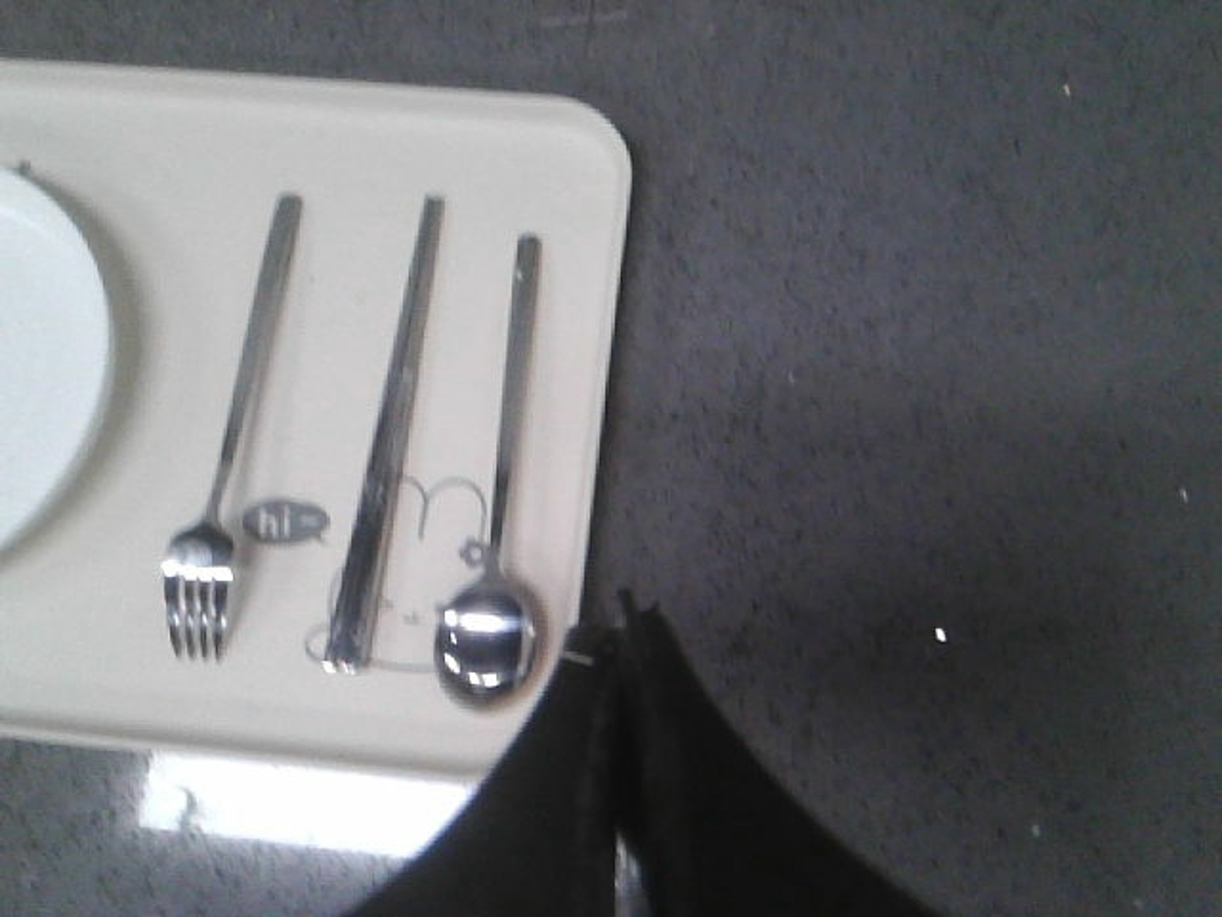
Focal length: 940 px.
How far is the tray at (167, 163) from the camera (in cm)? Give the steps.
Actual size ≈ 26.1 cm
Edge pixels: (268, 756), (318, 81)
Apparent size = sqrt((318 - 268)^2 + (756 - 81)^2) = 677 px
Depth = focal length * actual size / apparent size = 940 * 26.1 / 677 = 36.2 cm
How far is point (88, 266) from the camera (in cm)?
35.2
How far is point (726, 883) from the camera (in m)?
0.064
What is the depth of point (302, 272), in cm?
37.0
